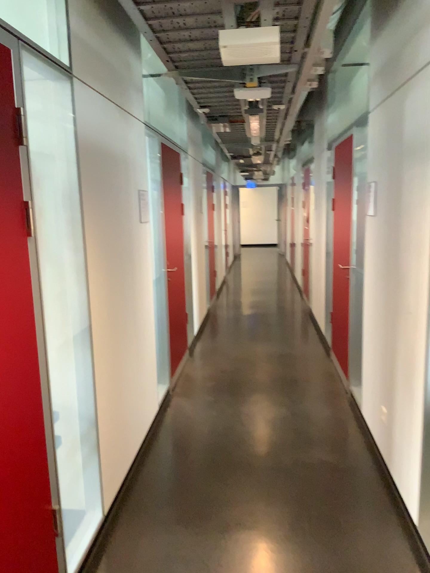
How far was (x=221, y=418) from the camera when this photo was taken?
3.59 m

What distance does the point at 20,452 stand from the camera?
1594 mm

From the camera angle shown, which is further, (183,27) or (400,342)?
(400,342)

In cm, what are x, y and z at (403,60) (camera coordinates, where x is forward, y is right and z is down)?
(226, 89, -104)

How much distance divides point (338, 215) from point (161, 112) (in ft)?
5.53

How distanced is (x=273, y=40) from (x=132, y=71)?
3.90ft

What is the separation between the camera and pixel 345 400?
3809mm

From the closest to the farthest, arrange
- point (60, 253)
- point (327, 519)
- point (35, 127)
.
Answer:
point (35, 127) < point (60, 253) < point (327, 519)

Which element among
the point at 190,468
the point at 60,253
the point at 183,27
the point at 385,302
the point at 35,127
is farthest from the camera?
the point at 190,468

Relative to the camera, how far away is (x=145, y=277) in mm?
3203

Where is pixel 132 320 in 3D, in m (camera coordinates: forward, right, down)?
(2.89, -0.50, 0.24)

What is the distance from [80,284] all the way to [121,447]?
1115 mm

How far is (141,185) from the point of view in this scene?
3121 millimetres

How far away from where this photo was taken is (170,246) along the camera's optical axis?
13.6 feet

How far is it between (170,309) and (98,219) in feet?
6.33

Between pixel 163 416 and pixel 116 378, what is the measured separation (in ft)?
3.72

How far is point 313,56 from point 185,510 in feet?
8.65

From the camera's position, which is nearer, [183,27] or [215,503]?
[183,27]

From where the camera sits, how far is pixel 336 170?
4.13 meters

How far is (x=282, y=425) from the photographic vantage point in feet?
11.3

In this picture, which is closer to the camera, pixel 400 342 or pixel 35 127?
pixel 35 127

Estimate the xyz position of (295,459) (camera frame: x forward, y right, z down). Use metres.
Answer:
(3.00, 0.51, 1.12)

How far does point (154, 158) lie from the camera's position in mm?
3621
